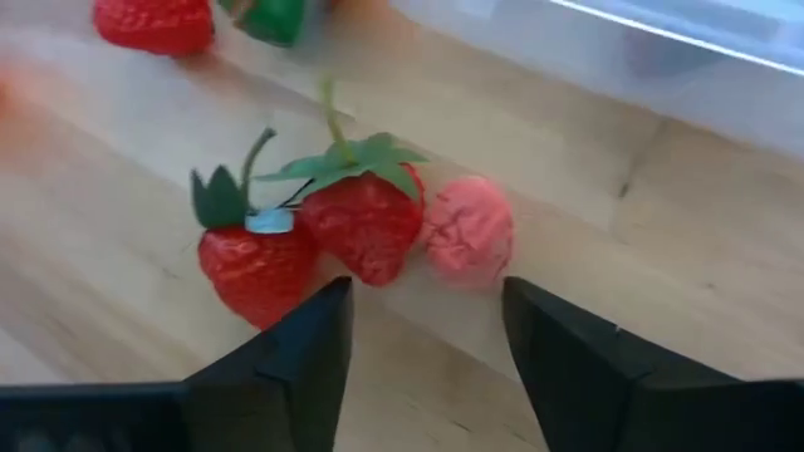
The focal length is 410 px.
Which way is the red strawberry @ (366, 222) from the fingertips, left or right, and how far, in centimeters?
1.9 cm to the left

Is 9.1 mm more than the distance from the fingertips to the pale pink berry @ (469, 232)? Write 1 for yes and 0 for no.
0

